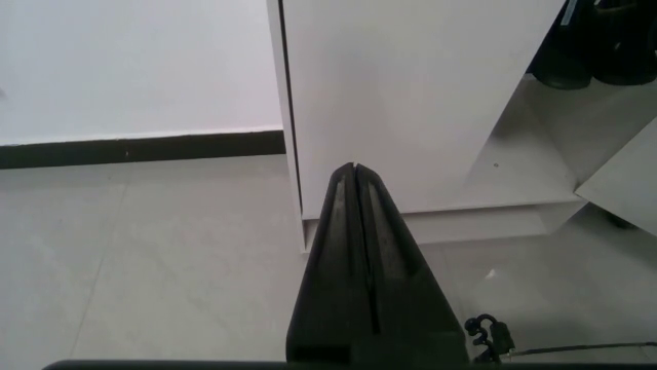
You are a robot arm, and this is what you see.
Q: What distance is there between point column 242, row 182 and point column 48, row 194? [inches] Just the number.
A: 14.5
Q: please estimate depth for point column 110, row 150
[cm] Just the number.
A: 64.2
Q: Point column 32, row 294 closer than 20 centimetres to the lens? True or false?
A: False.
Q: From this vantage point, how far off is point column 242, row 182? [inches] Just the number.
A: 25.7
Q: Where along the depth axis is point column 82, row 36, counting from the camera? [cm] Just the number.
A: 48.4
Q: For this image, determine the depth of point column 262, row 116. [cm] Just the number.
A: 62.3
